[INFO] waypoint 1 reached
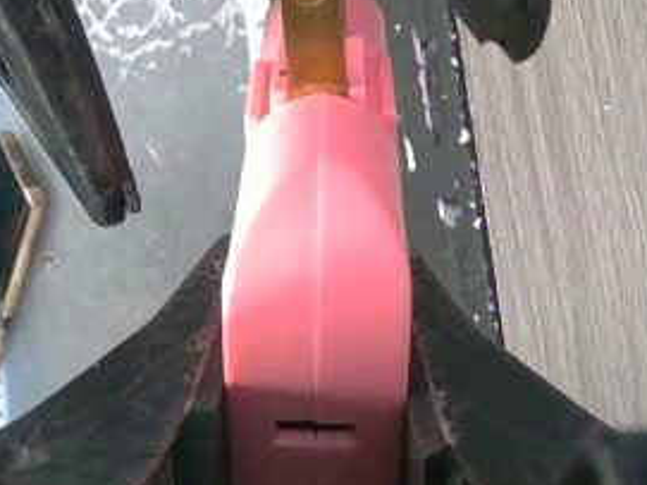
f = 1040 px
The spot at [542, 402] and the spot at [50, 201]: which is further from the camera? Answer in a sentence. Of the spot at [542, 402] and the spot at [50, 201], the more remote from the camera is the spot at [50, 201].
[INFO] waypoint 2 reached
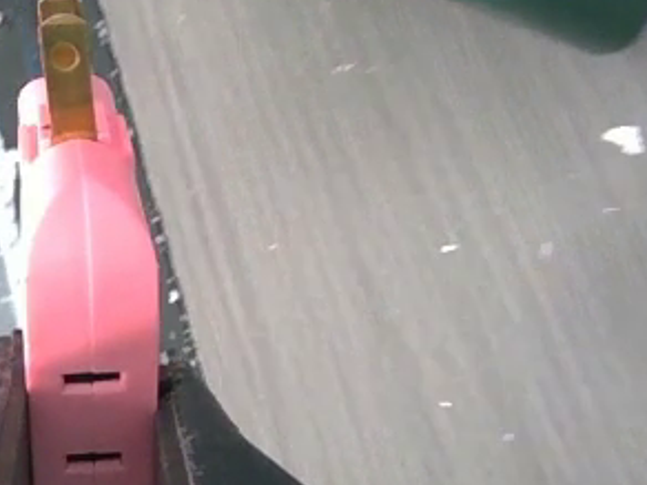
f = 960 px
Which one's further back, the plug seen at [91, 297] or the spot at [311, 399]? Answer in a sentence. Ranking the plug seen at [91, 297] and the spot at [311, 399] by depth, the farther comes out as the spot at [311, 399].
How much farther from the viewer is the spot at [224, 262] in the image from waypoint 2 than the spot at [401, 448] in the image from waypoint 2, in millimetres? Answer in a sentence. The range offset of the spot at [224, 262] in the image from waypoint 2 beyond the spot at [401, 448] in the image from waypoint 2 is 60 mm.
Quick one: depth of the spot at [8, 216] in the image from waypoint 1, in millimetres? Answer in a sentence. The depth of the spot at [8, 216] in the image from waypoint 1 is 674 mm.
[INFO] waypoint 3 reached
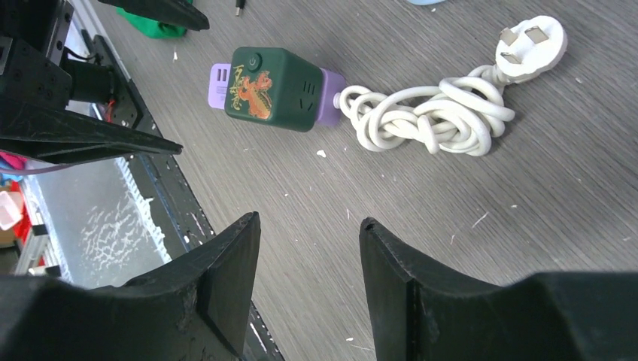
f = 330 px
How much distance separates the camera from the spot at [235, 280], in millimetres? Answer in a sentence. The distance from the camera to the spot at [235, 280] is 104 mm.
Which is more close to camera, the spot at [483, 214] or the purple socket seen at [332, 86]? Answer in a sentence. Of the spot at [483, 214] and the purple socket seen at [332, 86], the shallower in depth is the spot at [483, 214].
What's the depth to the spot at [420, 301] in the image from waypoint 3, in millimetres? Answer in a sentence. Along the camera's viewing axis, the spot at [420, 301] in the image from waypoint 3 is 67 mm out.
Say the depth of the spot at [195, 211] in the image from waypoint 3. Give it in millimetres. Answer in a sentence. The spot at [195, 211] in the image from waypoint 3 is at a depth of 444 mm.
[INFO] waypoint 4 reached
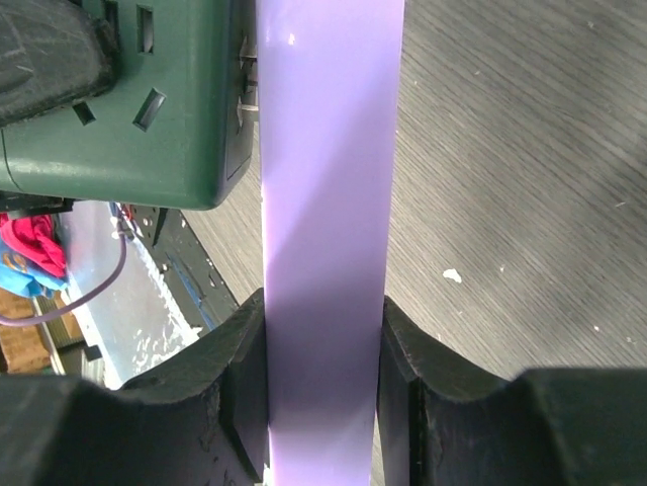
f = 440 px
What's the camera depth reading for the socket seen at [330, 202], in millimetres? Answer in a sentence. Measured from the camera, the socket seen at [330, 202] is 101 mm away.
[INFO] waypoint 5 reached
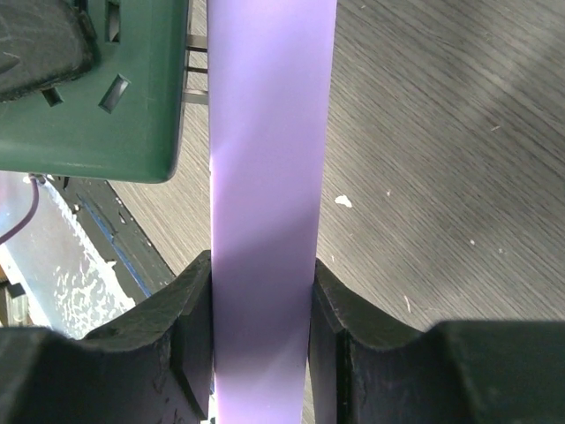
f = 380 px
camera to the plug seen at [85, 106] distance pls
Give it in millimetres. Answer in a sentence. The plug seen at [85, 106] lies at roughly 81 mm from the camera.
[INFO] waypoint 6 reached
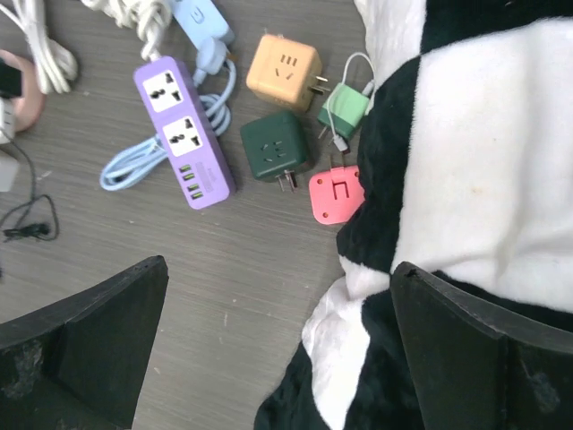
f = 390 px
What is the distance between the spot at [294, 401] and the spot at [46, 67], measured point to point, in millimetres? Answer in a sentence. The straight-line distance between the spot at [294, 401] and the spot at [46, 67] is 478 mm.
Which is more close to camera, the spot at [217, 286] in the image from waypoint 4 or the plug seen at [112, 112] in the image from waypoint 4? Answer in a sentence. For the spot at [217, 286] in the image from waypoint 4 versus the plug seen at [112, 112] in the image from waypoint 4, closer to the camera is the plug seen at [112, 112] in the image from waypoint 4.
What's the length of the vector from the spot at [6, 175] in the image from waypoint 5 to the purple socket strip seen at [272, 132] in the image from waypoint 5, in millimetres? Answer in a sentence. A string stretched from the spot at [6, 175] in the image from waypoint 5 to the purple socket strip seen at [272, 132] in the image from waypoint 5 would measure 667 mm.
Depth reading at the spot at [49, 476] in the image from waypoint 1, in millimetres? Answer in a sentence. The distance from the camera to the spot at [49, 476] in the image from waypoint 1 is 72 mm.
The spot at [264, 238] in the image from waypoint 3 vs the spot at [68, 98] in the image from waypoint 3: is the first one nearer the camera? No
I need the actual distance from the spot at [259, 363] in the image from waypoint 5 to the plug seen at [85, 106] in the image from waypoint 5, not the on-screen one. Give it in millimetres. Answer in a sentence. Taking depth into account, the spot at [259, 363] in the image from waypoint 5 and the plug seen at [85, 106] in the image from waypoint 5 are 90 mm apart.
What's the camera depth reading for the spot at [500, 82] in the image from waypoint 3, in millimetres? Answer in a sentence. As far as I can tell, the spot at [500, 82] in the image from waypoint 3 is 224 mm from the camera.
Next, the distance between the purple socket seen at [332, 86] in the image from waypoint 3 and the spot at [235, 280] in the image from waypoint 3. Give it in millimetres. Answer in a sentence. The 3D distance between the purple socket seen at [332, 86] in the image from waypoint 3 and the spot at [235, 280] in the image from waypoint 3 comes to 221 mm.
